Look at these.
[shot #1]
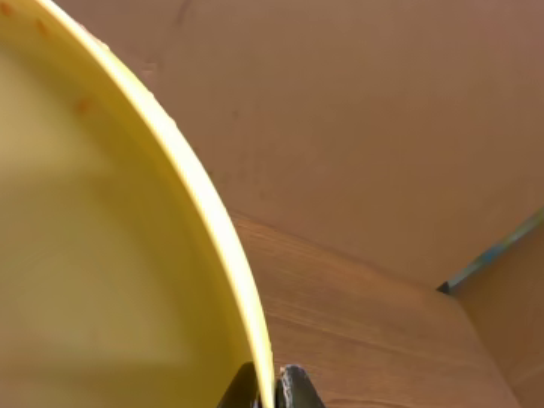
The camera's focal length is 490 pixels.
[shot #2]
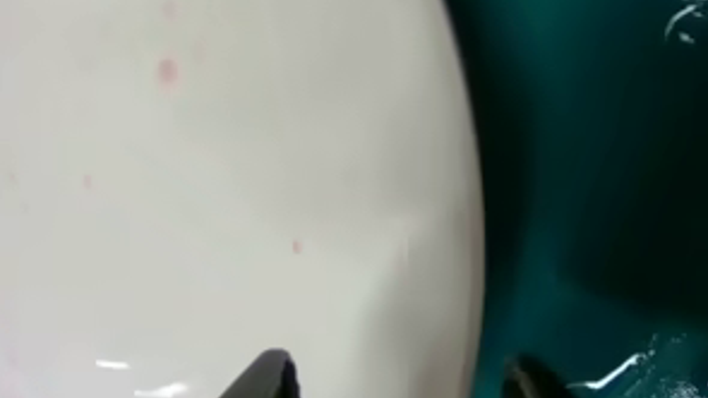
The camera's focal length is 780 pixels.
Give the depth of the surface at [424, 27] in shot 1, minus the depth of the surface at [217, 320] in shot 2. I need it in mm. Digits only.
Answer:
394
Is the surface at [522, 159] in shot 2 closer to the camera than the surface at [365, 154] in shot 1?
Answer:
Yes.
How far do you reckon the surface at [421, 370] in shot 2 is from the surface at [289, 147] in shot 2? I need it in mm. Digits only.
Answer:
42
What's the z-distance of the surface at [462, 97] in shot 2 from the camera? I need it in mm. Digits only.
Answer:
113
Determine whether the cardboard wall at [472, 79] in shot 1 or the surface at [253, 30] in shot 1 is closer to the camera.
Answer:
surface at [253, 30] in shot 1
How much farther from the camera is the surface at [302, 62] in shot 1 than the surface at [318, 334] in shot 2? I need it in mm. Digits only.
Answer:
403
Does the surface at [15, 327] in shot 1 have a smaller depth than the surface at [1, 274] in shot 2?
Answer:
Yes.
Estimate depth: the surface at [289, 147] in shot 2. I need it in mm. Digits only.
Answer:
129
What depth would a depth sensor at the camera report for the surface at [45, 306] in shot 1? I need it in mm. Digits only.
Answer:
121
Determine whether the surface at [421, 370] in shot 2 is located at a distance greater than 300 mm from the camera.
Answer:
No.
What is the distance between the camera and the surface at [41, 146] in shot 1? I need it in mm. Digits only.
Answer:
113
